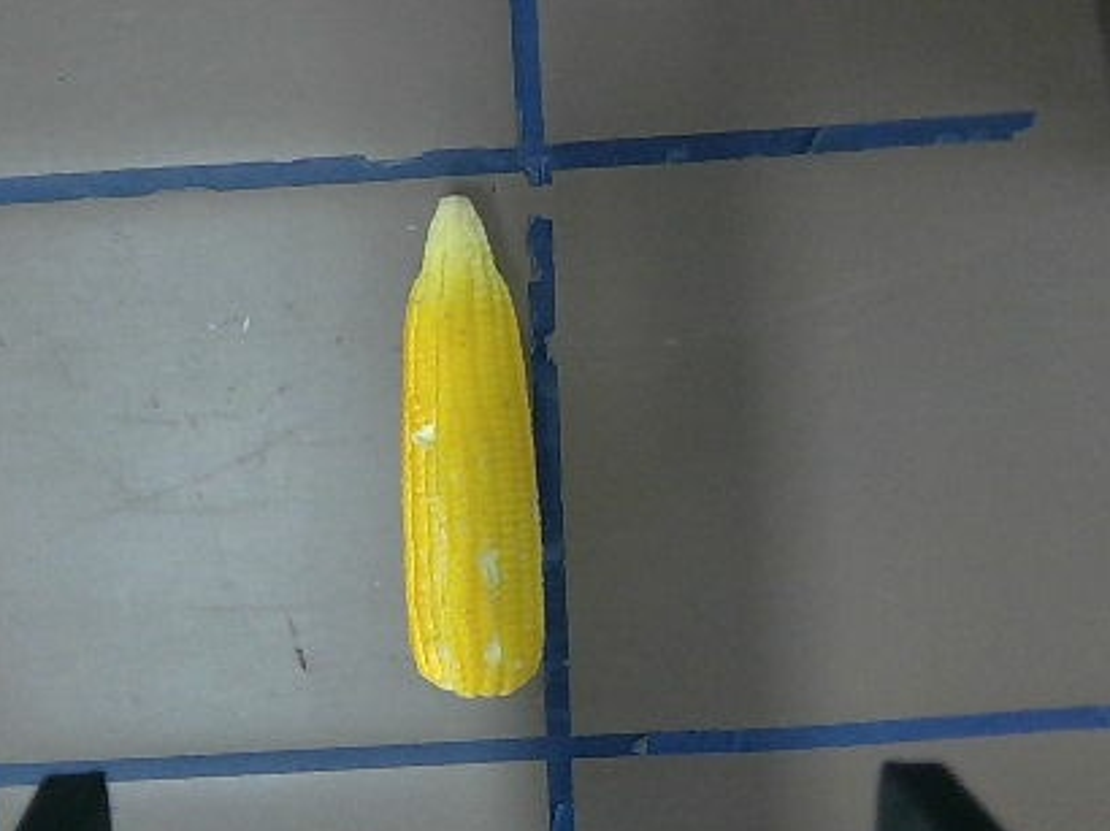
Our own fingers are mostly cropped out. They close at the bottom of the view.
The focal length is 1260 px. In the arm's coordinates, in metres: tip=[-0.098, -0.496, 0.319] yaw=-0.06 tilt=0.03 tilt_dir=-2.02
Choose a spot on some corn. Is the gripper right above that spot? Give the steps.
Corn: at (472, 518)
Going straight down, the gripper lands at: (435, 402)
Offset right in the image: about 0.013 m
Offset up in the image: about -0.041 m
Image right, in the arm's axes = (cos(yaw), sin(yaw)) = (cos(-0.06), sin(-0.06)) = (0.998, -0.060)
Image up, in the arm's axes = (-sin(yaw), cos(yaw)) = (0.060, 0.998)
Move = offset right * image right + offset up * image up = 0.013 * (0.998, -0.060) + (-0.041) * (0.060, 0.998) = (0.011, -0.042) m
New position = tip + move = (-0.098, -0.496) + (0.011, -0.042) = (-0.087, -0.538) m
Distance to move = sqrt(0.011^2 + (-0.042)^2) = 0.043 m
Lined up (within 0.02 m)? 0.043 >= 0.02, so no
